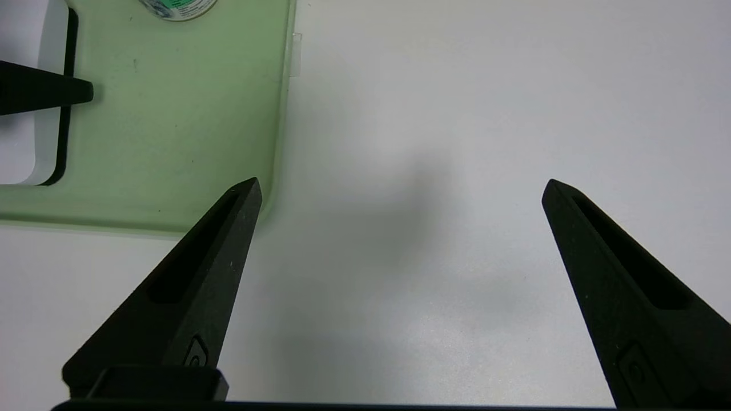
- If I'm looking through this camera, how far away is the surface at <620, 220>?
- Approximately 23 cm.
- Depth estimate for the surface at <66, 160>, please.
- Approximately 24 cm.
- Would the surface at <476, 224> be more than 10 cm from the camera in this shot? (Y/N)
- Y.
